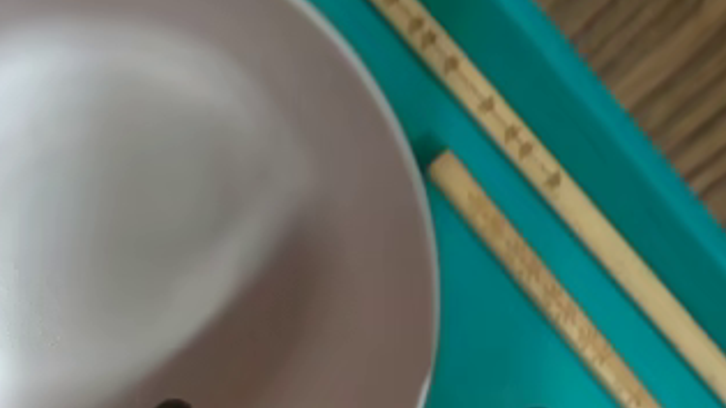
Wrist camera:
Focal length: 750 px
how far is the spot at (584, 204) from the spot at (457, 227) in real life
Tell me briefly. About 2.8 centimeters apart.
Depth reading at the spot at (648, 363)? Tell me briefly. It's roughly 17.2 centimeters from the lens.
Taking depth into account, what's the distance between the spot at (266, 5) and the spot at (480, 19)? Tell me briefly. Just about 5.5 centimeters.
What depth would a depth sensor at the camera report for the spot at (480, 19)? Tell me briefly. The spot at (480, 19) sits about 15.1 centimeters away.
